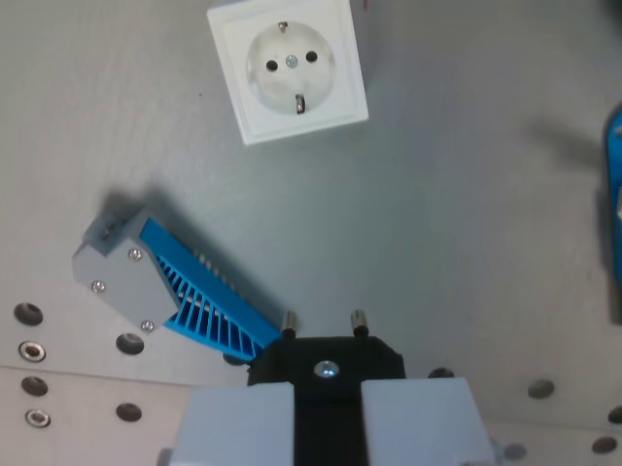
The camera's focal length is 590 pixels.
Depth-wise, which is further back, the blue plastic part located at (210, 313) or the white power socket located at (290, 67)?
blue plastic part

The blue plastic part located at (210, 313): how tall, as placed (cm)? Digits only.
3.4

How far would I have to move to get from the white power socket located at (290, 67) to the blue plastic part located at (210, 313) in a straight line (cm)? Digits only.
14.9

